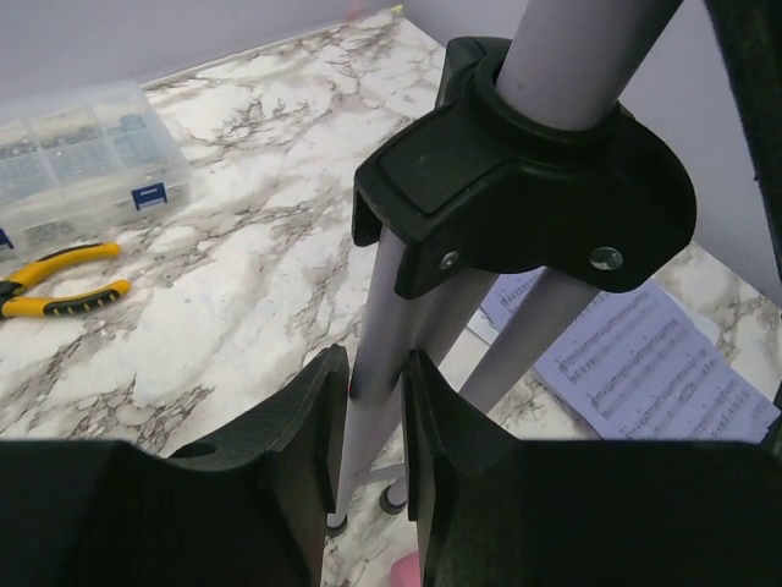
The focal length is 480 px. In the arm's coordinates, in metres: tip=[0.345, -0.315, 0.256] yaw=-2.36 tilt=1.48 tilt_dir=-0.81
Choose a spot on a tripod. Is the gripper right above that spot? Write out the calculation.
Tripod: pixel (528, 171)
Spot straight below the gripper: (373, 360)
Error right in the image ≈ 0.009 m
Error up in the image ≈ -0.009 m, after correcting for the viewing angle (in raw pixels, the point is above the landing spot)
Image right, in the arm's axes = (cos(yaw), sin(yaw)) = (cos(-2.36), sin(-2.36)) = (-0.710, -0.704)
Image up, in the arm's axes = (-sin(yaw), cos(yaw)) = (0.704, -0.710)
Move = error right × image right + error up × image up = 0.009 × (-0.710, -0.704) + (-0.009) × (0.704, -0.710) = (-0.013, 0.000) m
New position = tip + move = (0.345, -0.315) + (-0.013, 0.000) = (0.332, -0.315) m
Distance to move = √((-0.013)² + 0.000²) = 0.013 m
Lined up (within 0.02 m)? 0.013 < 0.02, so yes
